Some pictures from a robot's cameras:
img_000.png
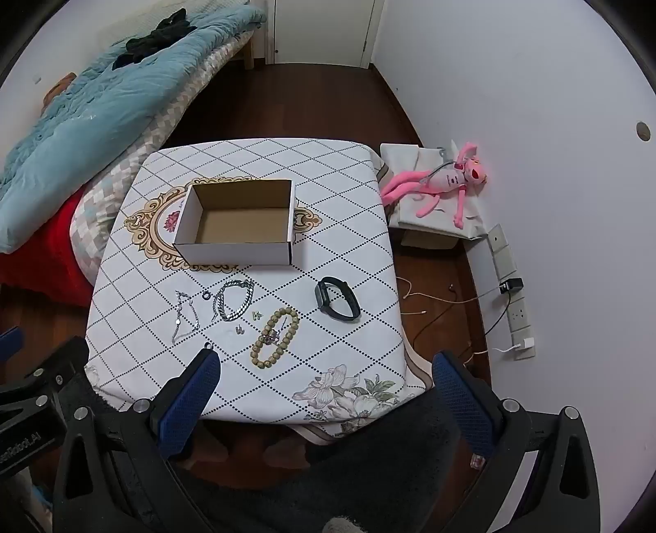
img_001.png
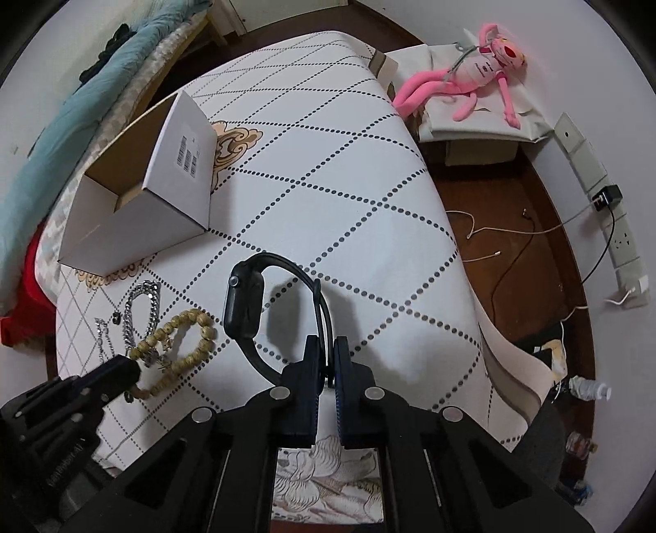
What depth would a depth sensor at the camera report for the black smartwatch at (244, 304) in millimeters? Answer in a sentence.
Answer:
The black smartwatch at (244, 304) lies at roughly 114 millimetres from the camera.
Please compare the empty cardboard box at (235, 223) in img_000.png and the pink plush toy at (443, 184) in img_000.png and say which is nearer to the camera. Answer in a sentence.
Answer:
Of the empty cardboard box at (235, 223) in img_000.png and the pink plush toy at (443, 184) in img_000.png, nearest the camera position is the empty cardboard box.
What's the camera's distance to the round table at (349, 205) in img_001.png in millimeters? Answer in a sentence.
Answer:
In camera coordinates, the round table at (349, 205) in img_001.png has a depth of 162 millimetres.
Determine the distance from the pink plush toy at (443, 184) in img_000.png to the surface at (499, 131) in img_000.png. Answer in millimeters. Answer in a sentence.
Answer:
Measured in 3D, the distance from the pink plush toy at (443, 184) in img_000.png to the surface at (499, 131) in img_000.png is 300 millimetres.
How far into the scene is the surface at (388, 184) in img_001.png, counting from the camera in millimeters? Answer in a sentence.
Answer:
The camera is separated from the surface at (388, 184) in img_001.png by 159 millimetres.
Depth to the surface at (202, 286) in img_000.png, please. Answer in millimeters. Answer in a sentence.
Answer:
The depth of the surface at (202, 286) in img_000.png is 369 millimetres.
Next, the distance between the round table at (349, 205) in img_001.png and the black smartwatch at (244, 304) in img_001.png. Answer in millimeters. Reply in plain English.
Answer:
Straight-line distance, the round table at (349, 205) in img_001.png to the black smartwatch at (244, 304) in img_001.png: 94 millimetres.
